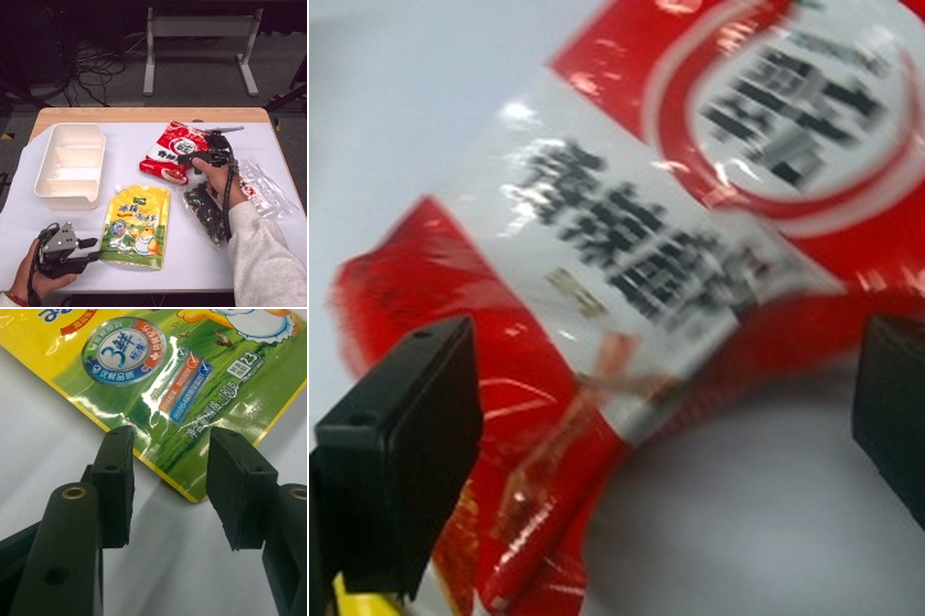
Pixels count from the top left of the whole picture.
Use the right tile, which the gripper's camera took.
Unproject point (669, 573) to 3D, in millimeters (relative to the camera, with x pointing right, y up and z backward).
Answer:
(12, -61, -126)

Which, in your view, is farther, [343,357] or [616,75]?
[343,357]

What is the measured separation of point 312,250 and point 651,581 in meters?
0.189

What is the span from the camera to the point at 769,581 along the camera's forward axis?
4.58 inches

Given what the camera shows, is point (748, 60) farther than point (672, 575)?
Yes

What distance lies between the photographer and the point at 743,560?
0.394 feet

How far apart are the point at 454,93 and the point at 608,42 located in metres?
0.074

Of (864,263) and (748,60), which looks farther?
(748,60)

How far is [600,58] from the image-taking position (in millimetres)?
175

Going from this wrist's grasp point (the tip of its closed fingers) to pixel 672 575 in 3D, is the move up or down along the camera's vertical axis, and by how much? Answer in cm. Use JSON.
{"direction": "down", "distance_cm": 5.2}

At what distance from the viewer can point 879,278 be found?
0.327ft

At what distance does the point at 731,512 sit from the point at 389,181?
0.177m

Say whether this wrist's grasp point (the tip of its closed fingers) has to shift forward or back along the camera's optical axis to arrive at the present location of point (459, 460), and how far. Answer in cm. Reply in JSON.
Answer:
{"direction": "back", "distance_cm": 2.3}

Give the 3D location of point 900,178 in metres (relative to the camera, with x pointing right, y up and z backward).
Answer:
(0.063, 0.029, -0.122)

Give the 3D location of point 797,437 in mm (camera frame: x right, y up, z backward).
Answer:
(40, -29, -122)

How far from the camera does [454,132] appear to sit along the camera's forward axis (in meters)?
0.210

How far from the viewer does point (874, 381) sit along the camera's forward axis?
0.089 m

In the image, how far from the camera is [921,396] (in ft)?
0.255

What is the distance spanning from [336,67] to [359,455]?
0.867 ft

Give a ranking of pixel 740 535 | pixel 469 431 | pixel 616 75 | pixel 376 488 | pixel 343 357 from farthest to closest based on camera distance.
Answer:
1. pixel 343 357
2. pixel 616 75
3. pixel 740 535
4. pixel 469 431
5. pixel 376 488

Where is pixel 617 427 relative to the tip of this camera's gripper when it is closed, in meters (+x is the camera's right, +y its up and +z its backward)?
(-0.009, -0.013, 0.009)

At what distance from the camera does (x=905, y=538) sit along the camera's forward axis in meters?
0.108

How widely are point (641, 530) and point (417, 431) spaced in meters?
0.076

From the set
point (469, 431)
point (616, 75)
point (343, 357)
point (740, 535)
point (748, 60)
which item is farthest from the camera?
point (343, 357)

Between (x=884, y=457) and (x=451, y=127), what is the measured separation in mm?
187

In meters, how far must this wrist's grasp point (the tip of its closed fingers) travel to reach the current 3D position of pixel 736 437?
0.033

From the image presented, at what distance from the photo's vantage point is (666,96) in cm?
15.8
